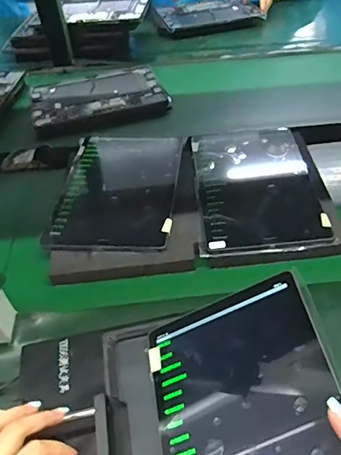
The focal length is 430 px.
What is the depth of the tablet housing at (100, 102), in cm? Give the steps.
Edges: (30, 115), (165, 90)
Actual size: about 27.8 cm
Apparent size = sqrt((165 - 30)^2 + (115 - 90)^2) = 137 px
Distance = focal length * actual size / apparent size = 430 * 27.8 / 137 = 87.3 cm
